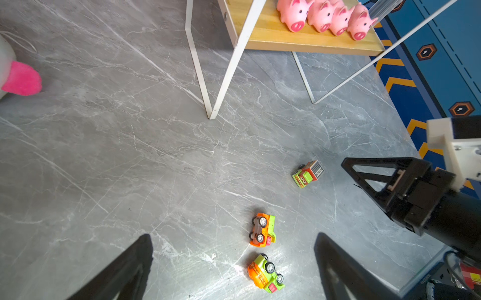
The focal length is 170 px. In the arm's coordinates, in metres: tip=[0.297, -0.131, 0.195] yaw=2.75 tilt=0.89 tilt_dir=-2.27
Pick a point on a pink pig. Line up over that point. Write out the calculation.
Pink pig: at (291, 17)
Going straight down, the gripper lands at: (193, 226)
Gap right in the image ≈ 0.070 m
Gap up in the image ≈ 0.217 m
Image right, in the arm's axes = (cos(yaw), sin(yaw)) = (cos(2.75), sin(2.75)) = (-0.924, 0.382)
Image up, in the arm's axes = (-sin(yaw), cos(yaw)) = (-0.382, -0.924)
Move = gap right * image right + gap up * image up = 0.070 * (-0.924, 0.382) + 0.217 * (-0.382, -0.924) = (-0.148, -0.174) m
Goal = tip + move = (0.297, -0.131) + (-0.148, -0.174) = (0.149, -0.305) m
Length of the move = sqrt((-0.148)^2 + (-0.174)^2) = 0.228 m
Already lined up (within 0.02 m)? 0.228 >= 0.02, so no
